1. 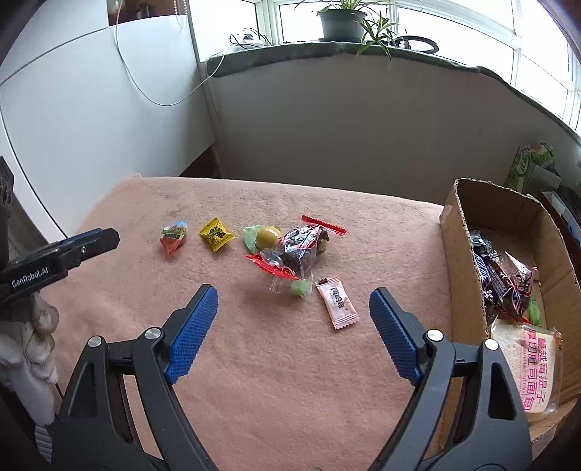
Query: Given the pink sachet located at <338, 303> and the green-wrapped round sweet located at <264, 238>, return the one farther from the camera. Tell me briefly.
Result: The green-wrapped round sweet.
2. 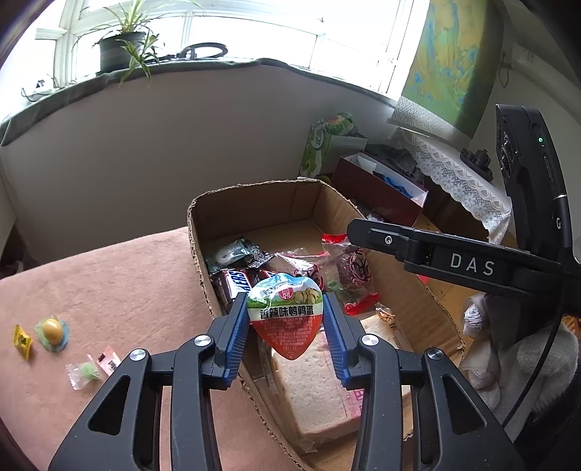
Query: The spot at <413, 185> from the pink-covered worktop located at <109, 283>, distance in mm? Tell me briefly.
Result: It comes to 873 millimeters.
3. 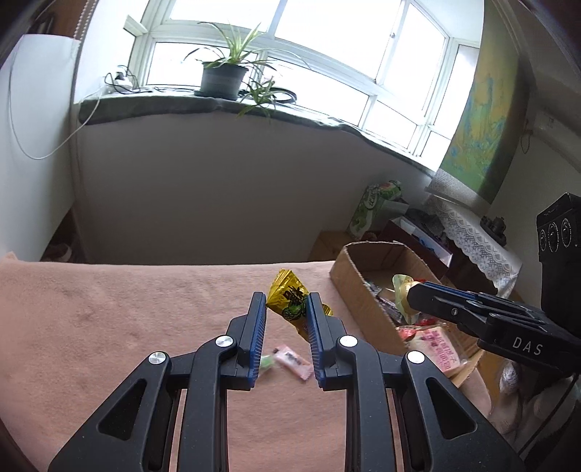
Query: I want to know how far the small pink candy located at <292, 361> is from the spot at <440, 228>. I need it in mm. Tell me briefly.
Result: That's roughly 1104 millimeters.
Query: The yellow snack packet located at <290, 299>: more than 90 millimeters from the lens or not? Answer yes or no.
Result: yes
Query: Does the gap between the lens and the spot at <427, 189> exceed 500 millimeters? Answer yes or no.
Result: yes
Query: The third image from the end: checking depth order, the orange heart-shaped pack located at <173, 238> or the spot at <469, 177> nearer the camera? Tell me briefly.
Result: I'd say the orange heart-shaped pack located at <173, 238>.
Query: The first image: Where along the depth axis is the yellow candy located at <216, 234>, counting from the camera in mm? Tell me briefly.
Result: Depth: 240 millimeters.
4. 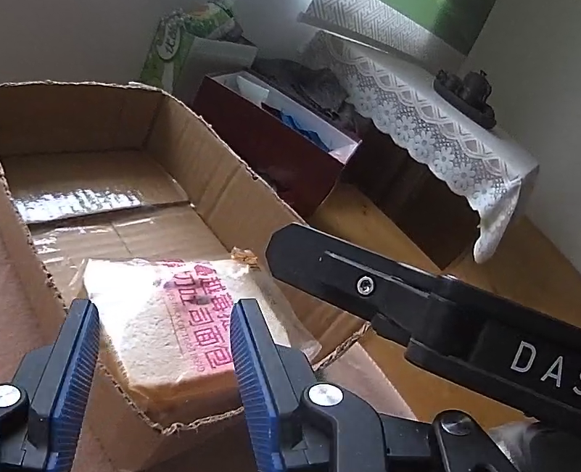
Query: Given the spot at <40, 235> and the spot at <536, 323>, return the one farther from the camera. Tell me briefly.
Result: The spot at <40, 235> is farther.
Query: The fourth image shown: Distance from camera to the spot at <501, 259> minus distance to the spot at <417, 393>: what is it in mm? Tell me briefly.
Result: 711 millimeters farther.
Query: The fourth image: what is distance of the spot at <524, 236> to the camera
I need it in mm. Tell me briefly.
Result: 1856 millimeters from the camera.
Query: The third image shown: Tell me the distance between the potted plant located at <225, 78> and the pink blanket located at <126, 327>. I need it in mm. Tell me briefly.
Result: About 650 millimeters.
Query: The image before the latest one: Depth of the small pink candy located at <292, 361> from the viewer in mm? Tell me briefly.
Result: 219 millimeters.
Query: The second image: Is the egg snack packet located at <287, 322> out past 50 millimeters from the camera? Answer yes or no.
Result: yes
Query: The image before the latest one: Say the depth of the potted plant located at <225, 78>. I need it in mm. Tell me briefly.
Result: Roughly 504 millimeters from the viewpoint.
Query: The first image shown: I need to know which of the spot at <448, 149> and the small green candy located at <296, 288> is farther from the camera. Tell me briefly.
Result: Farther: the spot at <448, 149>
